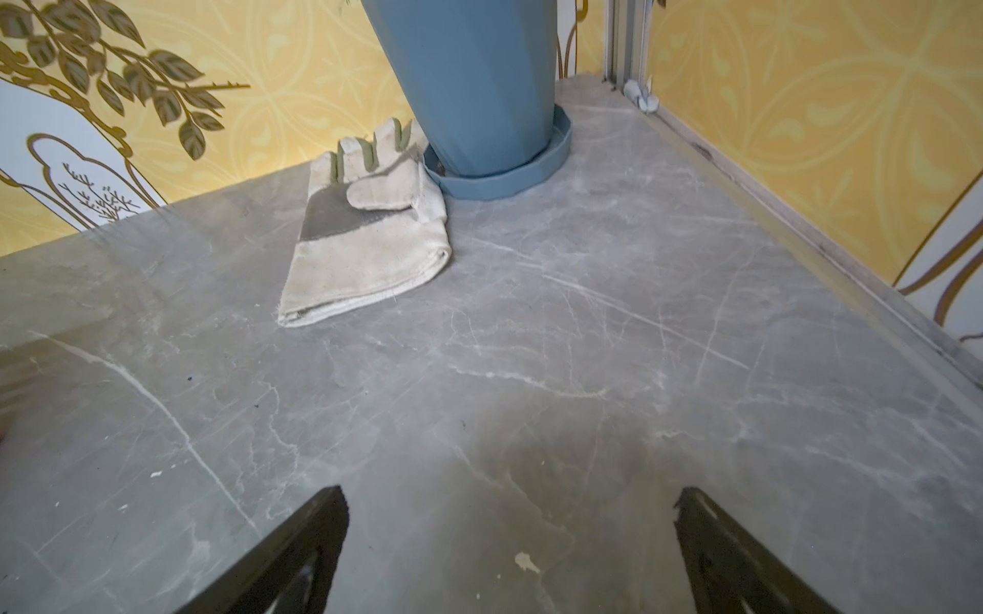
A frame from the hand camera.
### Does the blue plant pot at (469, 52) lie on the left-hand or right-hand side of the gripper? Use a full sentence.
The blue plant pot at (469, 52) is positioned to the gripper's left.

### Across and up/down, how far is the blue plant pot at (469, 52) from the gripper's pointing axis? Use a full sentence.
The alignment correction needed for the blue plant pot at (469, 52) in the gripper's frame is 2.4 cm left and 12.7 cm up.

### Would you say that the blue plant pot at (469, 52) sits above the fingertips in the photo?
Yes.

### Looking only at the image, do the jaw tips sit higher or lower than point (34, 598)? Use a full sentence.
In the image, the jaw tips appear higher than point (34, 598).

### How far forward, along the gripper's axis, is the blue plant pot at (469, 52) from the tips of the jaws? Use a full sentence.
Ignoring sideways offset, the blue plant pot at (469, 52) is ahead of the fingertips along the tool axis by 20.4 cm.

